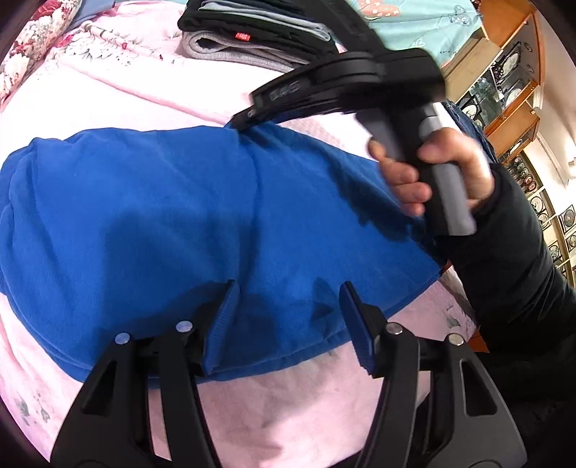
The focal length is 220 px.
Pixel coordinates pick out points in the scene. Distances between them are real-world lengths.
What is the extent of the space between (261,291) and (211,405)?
0.247 feet

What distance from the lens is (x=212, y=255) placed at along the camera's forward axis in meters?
0.124

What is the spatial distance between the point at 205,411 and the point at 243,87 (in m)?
0.336

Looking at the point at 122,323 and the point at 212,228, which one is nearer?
the point at 122,323

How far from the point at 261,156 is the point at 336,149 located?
10.2cm

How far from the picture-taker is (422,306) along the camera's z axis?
18.6 cm

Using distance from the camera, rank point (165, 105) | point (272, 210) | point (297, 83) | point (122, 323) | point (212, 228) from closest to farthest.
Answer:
point (122, 323) → point (297, 83) → point (212, 228) → point (272, 210) → point (165, 105)

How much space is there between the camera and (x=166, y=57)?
213 millimetres

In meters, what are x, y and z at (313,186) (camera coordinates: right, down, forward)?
(0.022, -0.036, 0.186)

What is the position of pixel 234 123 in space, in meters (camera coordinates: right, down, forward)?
(-0.047, -0.093, 0.175)

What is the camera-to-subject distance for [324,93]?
0.339 feet

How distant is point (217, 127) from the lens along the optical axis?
16.2 centimetres

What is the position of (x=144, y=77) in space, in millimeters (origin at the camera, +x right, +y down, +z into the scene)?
(-180, -191, 185)

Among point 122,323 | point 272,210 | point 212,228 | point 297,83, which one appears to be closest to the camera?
point 122,323

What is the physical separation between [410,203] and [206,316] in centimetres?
15.1

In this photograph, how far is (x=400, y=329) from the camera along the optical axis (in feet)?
0.237

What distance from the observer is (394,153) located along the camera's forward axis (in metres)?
0.136

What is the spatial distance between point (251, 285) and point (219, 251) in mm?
28

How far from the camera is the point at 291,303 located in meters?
0.129

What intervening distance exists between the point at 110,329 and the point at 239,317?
0.245ft

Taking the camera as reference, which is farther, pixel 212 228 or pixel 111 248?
pixel 212 228

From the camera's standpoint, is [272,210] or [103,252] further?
[272,210]

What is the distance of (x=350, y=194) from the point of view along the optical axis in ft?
0.667

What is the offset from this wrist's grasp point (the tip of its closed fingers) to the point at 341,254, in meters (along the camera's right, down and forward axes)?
(0.041, -0.015, 0.034)

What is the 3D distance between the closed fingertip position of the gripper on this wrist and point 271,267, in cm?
1.6

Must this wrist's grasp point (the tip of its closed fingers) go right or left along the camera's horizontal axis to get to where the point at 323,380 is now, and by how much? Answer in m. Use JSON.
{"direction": "right", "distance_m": 0.023}

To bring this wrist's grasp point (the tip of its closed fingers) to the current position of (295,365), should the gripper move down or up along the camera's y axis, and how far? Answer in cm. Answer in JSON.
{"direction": "down", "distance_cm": 4.8}
